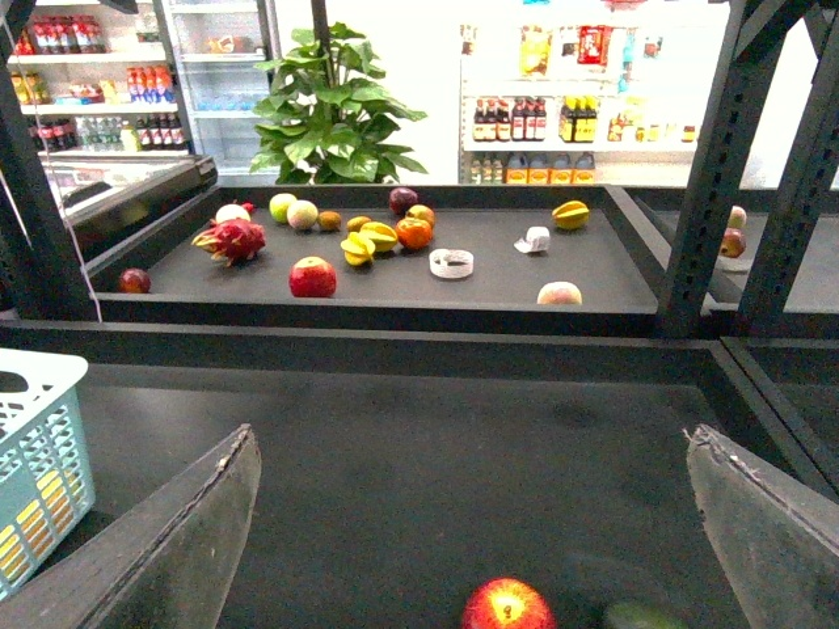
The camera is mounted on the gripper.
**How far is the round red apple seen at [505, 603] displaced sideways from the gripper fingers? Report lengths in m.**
right 0.064

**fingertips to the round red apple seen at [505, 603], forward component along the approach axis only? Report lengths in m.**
0.185

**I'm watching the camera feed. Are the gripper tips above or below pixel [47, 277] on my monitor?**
below

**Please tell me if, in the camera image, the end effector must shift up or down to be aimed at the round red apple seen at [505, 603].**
down

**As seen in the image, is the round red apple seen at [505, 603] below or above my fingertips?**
below

